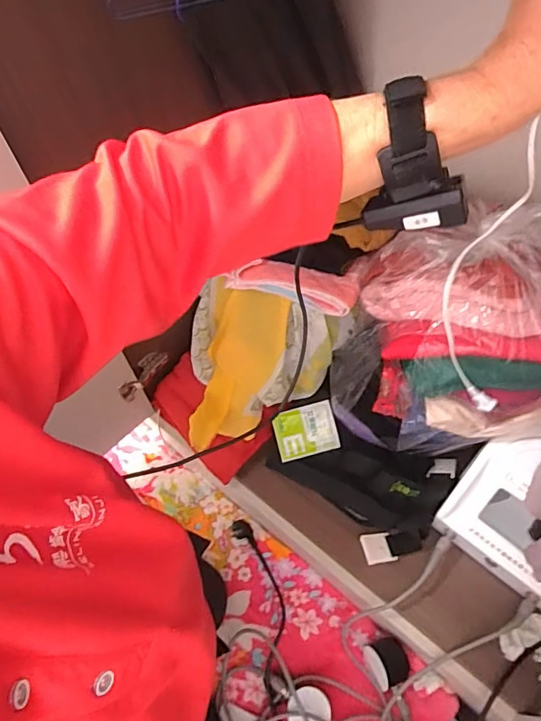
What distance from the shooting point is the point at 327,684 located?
778mm

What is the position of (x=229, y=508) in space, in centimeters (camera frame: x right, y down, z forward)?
(-8.2, 29.9, 97.8)

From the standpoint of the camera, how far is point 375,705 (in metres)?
0.759

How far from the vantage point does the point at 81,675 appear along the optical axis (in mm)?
249

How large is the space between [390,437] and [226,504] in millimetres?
366

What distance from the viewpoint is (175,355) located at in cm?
95.9

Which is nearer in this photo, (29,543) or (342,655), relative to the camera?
(29,543)

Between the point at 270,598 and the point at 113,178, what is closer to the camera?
the point at 113,178

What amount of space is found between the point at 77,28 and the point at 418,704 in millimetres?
1040

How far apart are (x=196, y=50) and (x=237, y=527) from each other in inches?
31.53

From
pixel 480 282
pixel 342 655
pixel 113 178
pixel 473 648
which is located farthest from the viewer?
pixel 342 655

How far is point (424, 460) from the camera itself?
0.853m

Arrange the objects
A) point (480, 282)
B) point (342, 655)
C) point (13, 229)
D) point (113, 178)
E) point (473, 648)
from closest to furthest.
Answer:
1. point (13, 229)
2. point (113, 178)
3. point (480, 282)
4. point (473, 648)
5. point (342, 655)

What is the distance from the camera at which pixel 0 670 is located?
0.215m

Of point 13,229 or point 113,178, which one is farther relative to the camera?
point 113,178

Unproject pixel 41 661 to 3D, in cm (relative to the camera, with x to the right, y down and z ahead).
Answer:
(-11.0, 14.5, 23.4)

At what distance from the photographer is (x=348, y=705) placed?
0.763m

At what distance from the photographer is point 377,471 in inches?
31.41

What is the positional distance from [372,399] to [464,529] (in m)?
0.247

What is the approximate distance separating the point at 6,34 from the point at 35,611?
596mm

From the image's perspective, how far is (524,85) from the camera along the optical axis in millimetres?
265

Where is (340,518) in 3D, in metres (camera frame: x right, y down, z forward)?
(0.123, 0.274, 0.844)

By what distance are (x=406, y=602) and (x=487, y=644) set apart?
0.130 meters
